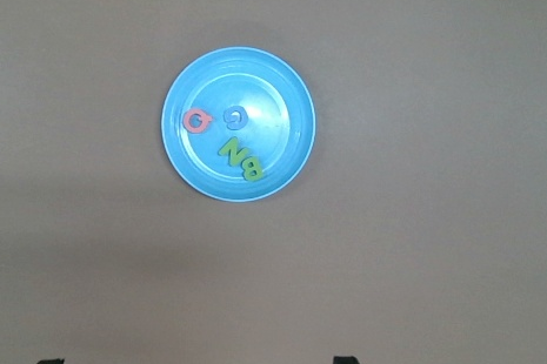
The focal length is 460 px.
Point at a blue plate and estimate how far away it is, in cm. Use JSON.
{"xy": [238, 122], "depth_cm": 60.2}
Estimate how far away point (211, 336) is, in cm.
65.2
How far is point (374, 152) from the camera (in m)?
0.612
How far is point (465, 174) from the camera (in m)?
0.614
